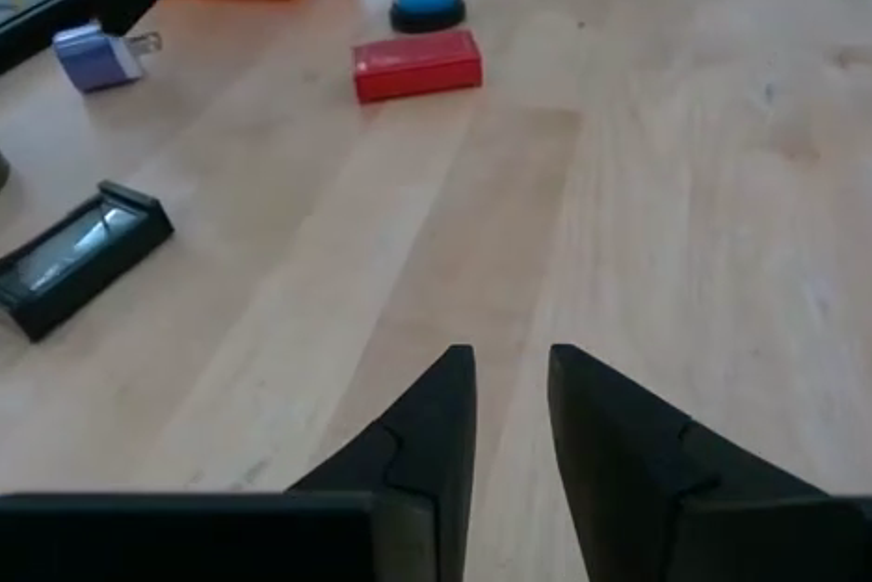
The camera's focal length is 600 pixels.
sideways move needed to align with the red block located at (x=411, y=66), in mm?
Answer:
left by 29
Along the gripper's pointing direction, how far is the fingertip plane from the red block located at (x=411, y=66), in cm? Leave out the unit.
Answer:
20
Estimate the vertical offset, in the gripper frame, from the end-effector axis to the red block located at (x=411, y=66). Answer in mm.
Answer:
up by 44
